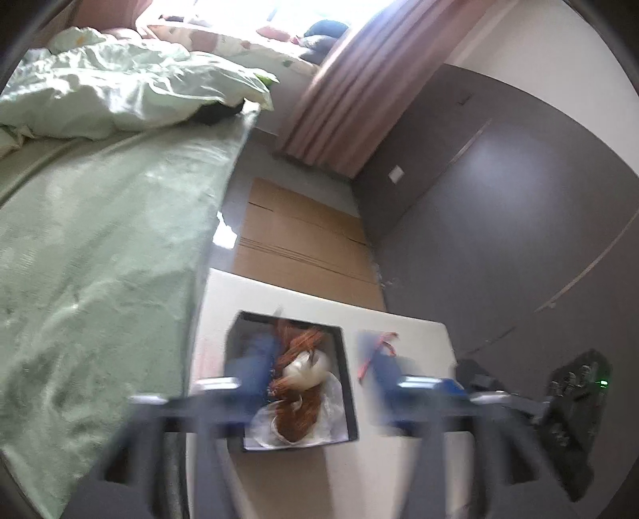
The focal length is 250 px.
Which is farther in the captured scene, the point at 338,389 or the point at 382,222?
the point at 382,222

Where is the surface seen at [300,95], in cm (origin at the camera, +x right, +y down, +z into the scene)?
(-11.8, -109.0, 121.4)

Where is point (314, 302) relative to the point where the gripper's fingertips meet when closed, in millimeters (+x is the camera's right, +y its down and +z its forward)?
(-6, 4, 193)

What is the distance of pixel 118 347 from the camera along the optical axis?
16.2 centimetres

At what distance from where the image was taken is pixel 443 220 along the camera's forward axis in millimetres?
916

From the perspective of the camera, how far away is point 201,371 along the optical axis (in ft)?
0.647

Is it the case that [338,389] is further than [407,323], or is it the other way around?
[407,323]

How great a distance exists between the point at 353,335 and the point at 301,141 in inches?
54.66

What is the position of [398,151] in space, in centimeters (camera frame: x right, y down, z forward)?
(47.0, -72.3, 128.0)

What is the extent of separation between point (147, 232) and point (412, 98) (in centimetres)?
162.9

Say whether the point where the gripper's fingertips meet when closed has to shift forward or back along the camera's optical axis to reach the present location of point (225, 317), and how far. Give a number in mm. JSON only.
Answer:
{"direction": "forward", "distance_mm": 113}

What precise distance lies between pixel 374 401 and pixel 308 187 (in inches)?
52.66

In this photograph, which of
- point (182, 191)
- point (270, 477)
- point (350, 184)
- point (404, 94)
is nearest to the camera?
point (270, 477)

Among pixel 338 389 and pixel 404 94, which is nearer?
pixel 338 389

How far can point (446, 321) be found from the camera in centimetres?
80.2

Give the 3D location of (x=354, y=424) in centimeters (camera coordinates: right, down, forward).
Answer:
(3.1, 13.4, 18.7)

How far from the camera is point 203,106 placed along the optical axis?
416 mm

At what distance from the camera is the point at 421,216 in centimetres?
103.5

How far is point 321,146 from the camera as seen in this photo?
1.394 m

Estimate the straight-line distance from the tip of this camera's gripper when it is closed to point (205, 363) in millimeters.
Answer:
141

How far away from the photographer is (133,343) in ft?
0.577

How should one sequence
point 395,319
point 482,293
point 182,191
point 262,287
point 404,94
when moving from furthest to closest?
1. point 404,94
2. point 482,293
3. point 395,319
4. point 182,191
5. point 262,287

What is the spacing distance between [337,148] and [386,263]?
0.844 meters

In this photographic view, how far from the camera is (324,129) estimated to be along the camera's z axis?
129.5 centimetres

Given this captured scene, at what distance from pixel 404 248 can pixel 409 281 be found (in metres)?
0.167

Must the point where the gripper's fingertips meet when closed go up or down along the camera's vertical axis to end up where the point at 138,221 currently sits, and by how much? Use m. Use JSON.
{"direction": "up", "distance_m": 0.101}

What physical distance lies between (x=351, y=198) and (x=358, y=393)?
1.500 m
